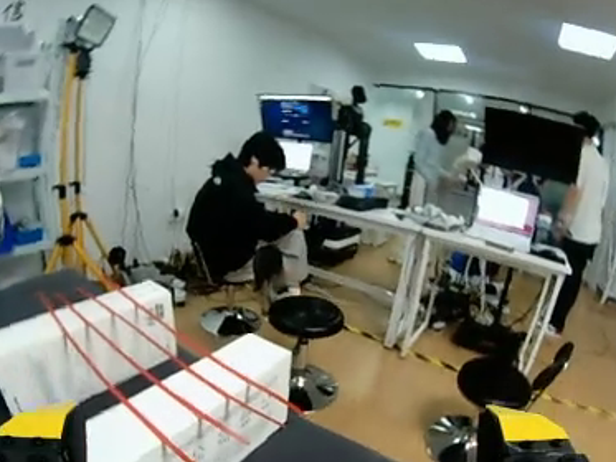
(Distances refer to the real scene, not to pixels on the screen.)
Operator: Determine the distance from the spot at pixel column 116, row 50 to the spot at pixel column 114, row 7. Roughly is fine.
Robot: About 0.4 m apart.
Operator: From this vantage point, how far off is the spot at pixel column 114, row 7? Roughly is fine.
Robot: That's 2.0 m.
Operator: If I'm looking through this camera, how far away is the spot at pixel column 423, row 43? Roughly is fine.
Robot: Around 3.9 m.
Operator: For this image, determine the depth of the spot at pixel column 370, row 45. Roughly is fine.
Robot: It's 4.4 m away.
